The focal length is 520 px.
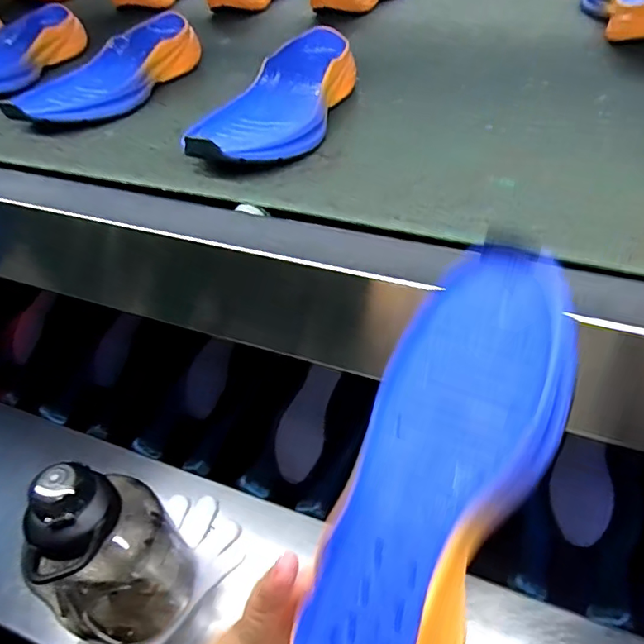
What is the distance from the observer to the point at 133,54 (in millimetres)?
619

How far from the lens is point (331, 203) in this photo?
14.96 inches

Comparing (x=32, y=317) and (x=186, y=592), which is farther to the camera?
(x=32, y=317)

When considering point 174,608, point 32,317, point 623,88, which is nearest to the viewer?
point 623,88

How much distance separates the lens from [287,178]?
0.419 meters

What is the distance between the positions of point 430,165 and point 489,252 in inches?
7.38

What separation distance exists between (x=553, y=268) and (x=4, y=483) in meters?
0.796

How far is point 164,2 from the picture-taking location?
910 mm

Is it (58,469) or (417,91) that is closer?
(58,469)

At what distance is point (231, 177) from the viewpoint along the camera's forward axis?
17.15 inches

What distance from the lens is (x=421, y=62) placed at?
1.920ft

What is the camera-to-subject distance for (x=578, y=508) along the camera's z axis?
24.88 inches

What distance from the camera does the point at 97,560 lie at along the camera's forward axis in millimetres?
470

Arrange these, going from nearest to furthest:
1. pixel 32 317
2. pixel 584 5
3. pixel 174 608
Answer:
pixel 174 608 → pixel 584 5 → pixel 32 317

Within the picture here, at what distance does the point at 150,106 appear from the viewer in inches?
22.33

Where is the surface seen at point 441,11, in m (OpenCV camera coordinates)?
(0.171, -0.437, 0.740)

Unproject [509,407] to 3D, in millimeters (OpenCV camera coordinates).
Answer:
(89, 41, 234)

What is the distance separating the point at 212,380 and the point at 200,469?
143mm

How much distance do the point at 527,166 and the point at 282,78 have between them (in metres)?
0.262

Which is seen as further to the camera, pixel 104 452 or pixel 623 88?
pixel 104 452

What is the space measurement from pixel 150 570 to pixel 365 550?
345 mm

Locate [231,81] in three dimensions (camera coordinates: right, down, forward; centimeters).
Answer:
(-10.4, -28.3, 63.4)

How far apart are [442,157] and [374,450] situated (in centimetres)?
26.0
